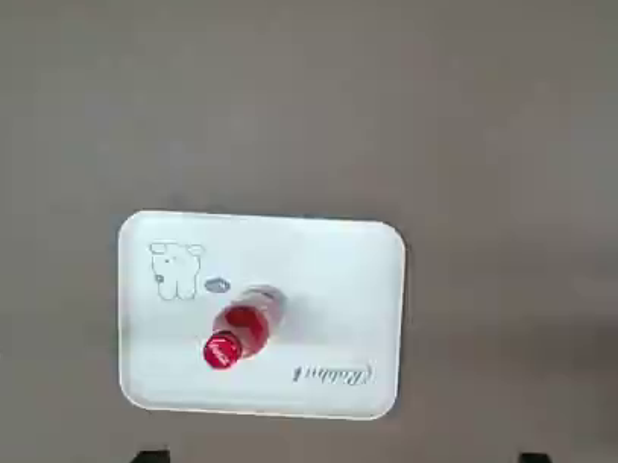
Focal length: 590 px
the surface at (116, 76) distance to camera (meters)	0.660
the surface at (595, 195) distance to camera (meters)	0.613
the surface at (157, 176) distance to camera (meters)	0.662
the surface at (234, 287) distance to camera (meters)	0.660
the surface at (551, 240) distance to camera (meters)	0.621
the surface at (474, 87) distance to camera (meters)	0.620
